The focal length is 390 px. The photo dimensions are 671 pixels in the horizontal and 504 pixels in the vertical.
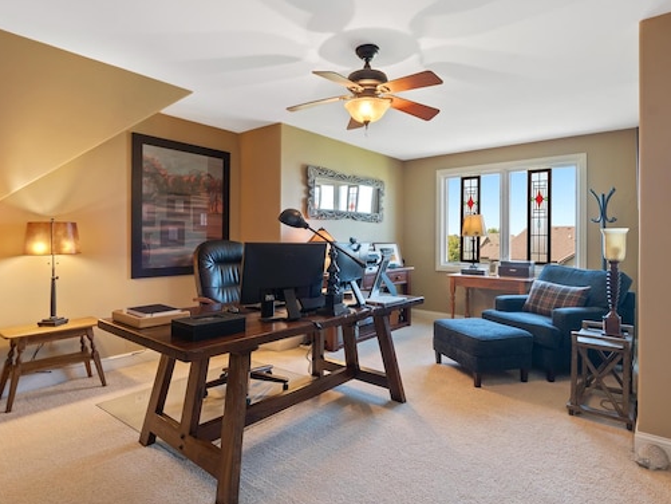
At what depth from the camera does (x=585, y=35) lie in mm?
2383

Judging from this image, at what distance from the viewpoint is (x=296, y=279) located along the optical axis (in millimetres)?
2350

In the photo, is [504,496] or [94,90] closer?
[504,496]

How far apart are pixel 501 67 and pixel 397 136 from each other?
1.99 m

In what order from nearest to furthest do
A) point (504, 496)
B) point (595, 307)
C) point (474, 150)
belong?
point (504, 496) < point (595, 307) < point (474, 150)

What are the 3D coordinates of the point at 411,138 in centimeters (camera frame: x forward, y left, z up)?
(487, -97, 144)

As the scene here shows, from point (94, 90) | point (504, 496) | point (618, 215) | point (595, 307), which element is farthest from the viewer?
point (618, 215)

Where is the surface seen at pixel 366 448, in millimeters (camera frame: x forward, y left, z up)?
(2344, -184, -1160)

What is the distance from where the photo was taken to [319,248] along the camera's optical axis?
2.46 meters

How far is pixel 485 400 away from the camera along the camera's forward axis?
304 cm

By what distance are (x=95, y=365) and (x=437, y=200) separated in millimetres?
4726

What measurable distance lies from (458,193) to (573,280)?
2.25 metres

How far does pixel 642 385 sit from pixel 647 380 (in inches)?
1.8

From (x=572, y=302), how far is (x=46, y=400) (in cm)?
453

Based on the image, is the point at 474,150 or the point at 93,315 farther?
the point at 474,150

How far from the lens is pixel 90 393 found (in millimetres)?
3147

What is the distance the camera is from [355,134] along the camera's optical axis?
483 centimetres

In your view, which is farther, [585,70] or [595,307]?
[595,307]

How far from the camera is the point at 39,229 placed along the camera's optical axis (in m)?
3.05

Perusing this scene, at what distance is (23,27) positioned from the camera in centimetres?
230

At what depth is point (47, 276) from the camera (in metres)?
3.32

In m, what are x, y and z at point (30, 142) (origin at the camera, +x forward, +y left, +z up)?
(2.67, 2.09, 0.75)

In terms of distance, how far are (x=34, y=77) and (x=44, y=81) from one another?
6cm
